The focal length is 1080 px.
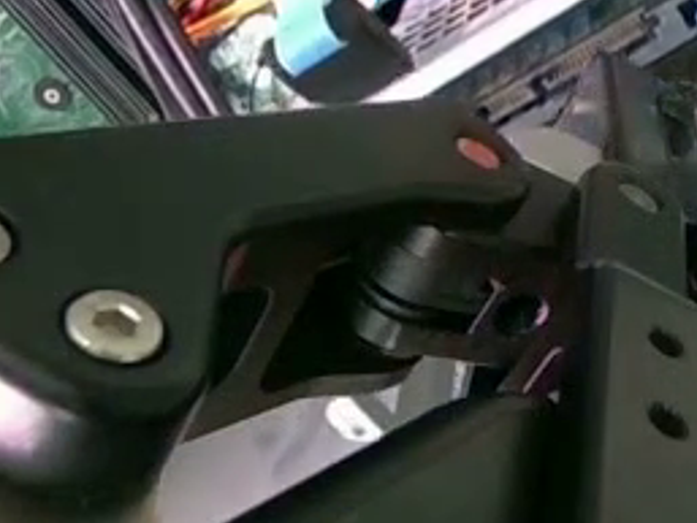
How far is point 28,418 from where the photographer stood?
7.2cm

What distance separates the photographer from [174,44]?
0.284 meters

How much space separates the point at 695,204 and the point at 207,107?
181mm

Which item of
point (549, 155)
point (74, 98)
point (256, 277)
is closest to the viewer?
point (256, 277)

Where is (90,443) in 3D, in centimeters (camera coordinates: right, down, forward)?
(-1.6, 1.1, 7.3)

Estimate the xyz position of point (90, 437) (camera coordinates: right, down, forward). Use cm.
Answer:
(-1.6, 1.1, 7.3)

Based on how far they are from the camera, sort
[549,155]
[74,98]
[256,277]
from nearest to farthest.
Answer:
[256,277]
[549,155]
[74,98]

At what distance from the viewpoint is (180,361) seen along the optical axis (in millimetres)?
76

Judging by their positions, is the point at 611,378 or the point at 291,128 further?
the point at 291,128

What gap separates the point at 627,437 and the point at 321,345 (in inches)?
1.74

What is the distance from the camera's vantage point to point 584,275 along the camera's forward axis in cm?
10.0

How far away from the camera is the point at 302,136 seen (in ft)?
0.340

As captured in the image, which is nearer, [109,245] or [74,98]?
[109,245]

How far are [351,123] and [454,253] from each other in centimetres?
1.7

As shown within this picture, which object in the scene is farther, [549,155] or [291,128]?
[549,155]

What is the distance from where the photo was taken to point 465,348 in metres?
0.117

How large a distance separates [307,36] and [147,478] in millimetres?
73

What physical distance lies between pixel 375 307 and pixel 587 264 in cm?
2.4

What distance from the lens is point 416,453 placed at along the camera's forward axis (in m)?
0.080

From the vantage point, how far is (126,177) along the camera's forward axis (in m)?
0.089

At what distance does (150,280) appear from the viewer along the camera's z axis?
8.1 centimetres

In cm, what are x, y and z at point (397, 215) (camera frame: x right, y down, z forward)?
(0.5, -0.4, 10.4)
